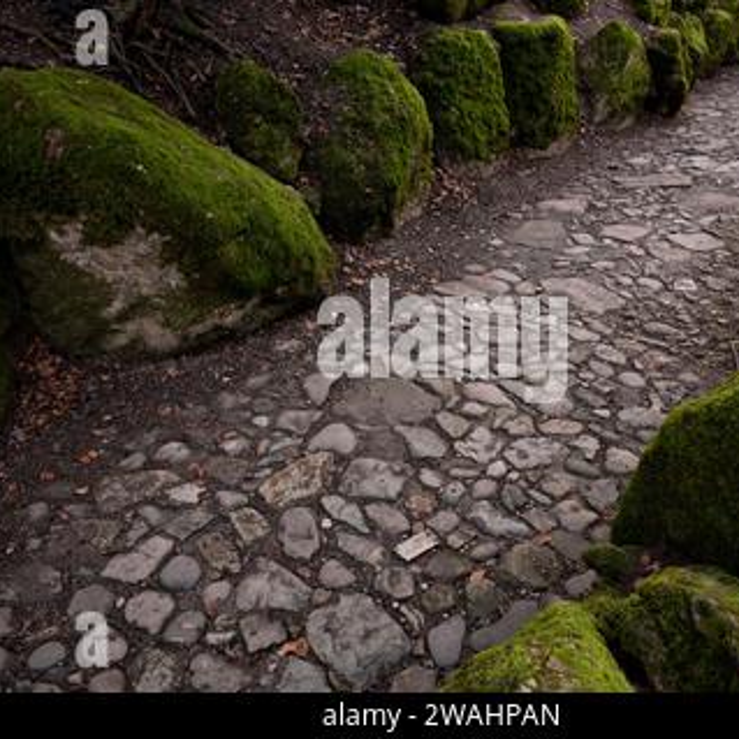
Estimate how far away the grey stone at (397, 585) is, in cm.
356.1
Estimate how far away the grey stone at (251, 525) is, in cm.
381.8
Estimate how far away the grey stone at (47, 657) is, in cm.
319.1
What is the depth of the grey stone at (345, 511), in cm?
391.8
